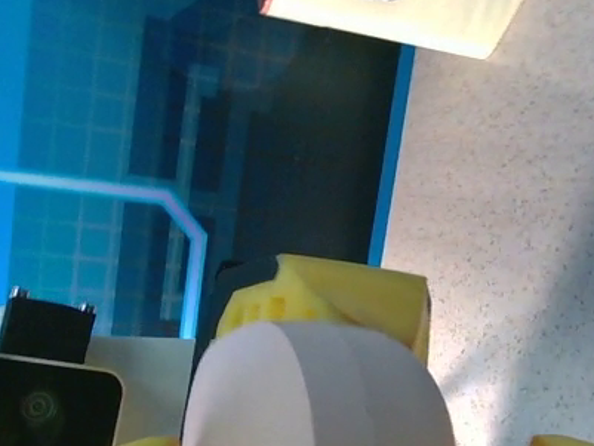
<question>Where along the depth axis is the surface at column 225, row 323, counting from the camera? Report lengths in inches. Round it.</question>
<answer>Around 6 in.</answer>
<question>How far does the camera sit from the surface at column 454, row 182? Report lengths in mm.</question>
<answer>Close to 542 mm.</answer>
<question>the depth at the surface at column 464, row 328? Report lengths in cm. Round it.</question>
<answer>It's 49 cm away.</answer>
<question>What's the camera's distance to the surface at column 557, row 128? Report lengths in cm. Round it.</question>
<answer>About 41 cm from the camera.</answer>
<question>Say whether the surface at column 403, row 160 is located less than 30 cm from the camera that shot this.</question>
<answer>No.</answer>
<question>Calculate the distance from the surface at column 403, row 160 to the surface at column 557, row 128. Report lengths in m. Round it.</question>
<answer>Around 0.26 m, point to point.</answer>
